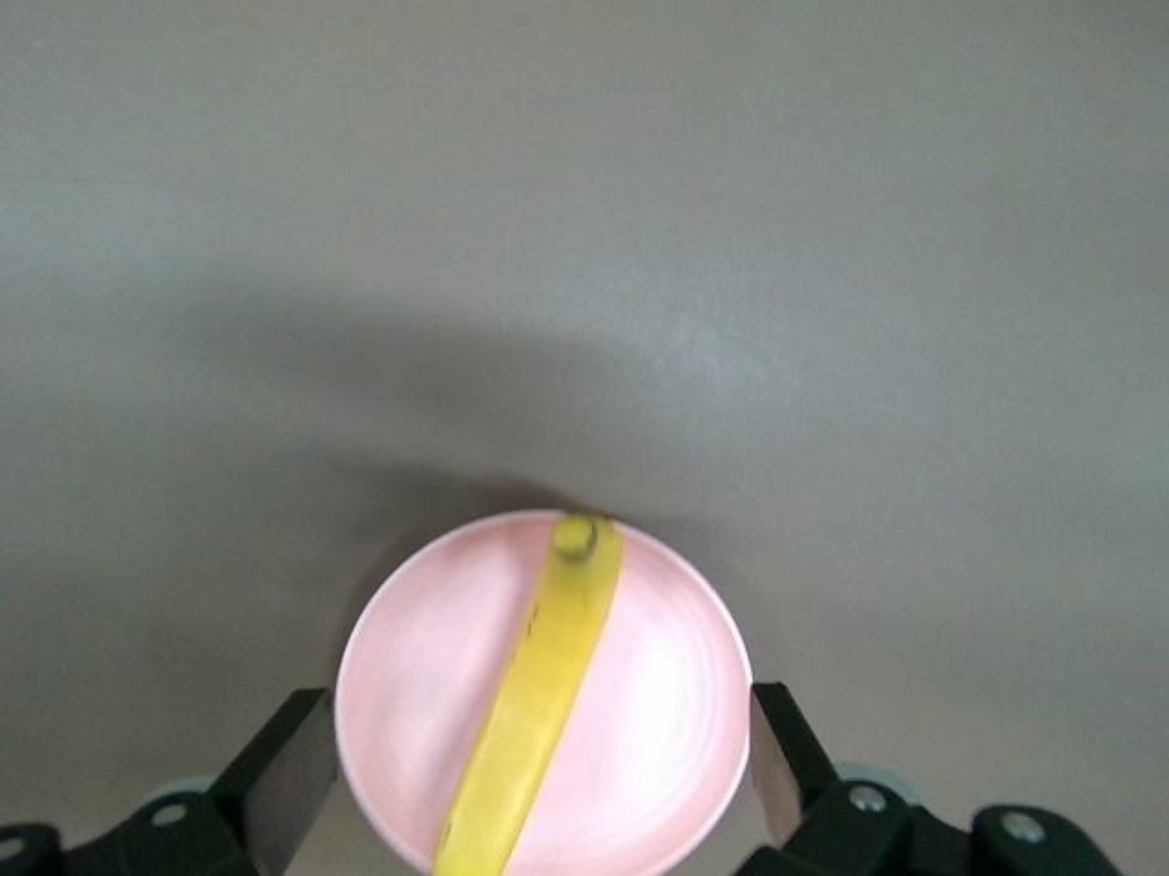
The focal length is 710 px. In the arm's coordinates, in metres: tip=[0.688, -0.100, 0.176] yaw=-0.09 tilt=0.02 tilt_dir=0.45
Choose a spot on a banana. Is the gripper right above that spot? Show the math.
Banana: pixel (574, 592)
Spot straight below the gripper: (556, 543)
Offset right in the picture ≈ 0.007 m
Offset up in the picture ≈ -0.019 m
Picture right, in the arm's axes = (cos(yaw), sin(yaw)) = (cos(-0.09), sin(-0.09)) = (0.996, -0.090)
Picture up, in the arm's axes = (-sin(yaw), cos(yaw)) = (0.090, 0.996)
Move = offset right * picture right + offset up * picture up = 0.007 * (0.996, -0.090) + (-0.019) * (0.090, 0.996) = (0.005, -0.020) m
Target = tip + move = (0.688, -0.100) + (0.005, -0.020) = (0.693, -0.120) m
Length of the move = sqrt(0.005^2 + (-0.020)^2) = 0.021 m
Lined up (within 0.02 m)? 0.021 >= 0.02, so no
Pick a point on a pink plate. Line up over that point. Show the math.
Pink plate: pixel (643, 776)
Spot straight below the gripper: (556, 543)
Offset right in the picture ≈ 0.039 m
Offset up in the picture ≈ -0.124 m
Picture right, in the arm's axes = (cos(yaw), sin(yaw)) = (cos(-0.09), sin(-0.09)) = (0.996, -0.090)
Picture up, in the arm's axes = (-sin(yaw), cos(yaw)) = (0.090, 0.996)
Move = offset right * picture right + offset up * picture up = 0.039 * (0.996, -0.090) + (-0.124) * (0.090, 0.996) = (0.028, -0.127) m
Target = tip + move = (0.688, -0.100) + (0.028, -0.127) = (0.716, -0.227) m
Length of the move = sqrt(0.028^2 + (-0.127)^2) = 0.130 m
Lined up to begin with (within 0.02 m)? 0.130 >= 0.02, so no
